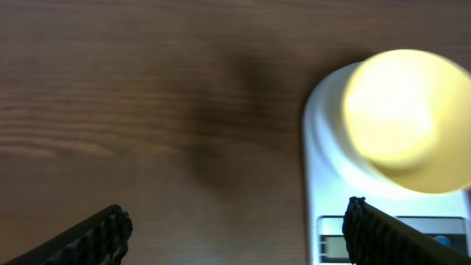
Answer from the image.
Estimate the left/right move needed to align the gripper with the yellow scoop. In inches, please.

6.5in right

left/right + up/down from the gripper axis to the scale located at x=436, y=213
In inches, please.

7.5in right, 3.8in down

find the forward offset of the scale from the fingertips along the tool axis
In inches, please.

about 3.9in

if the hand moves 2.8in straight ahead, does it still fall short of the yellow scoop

yes

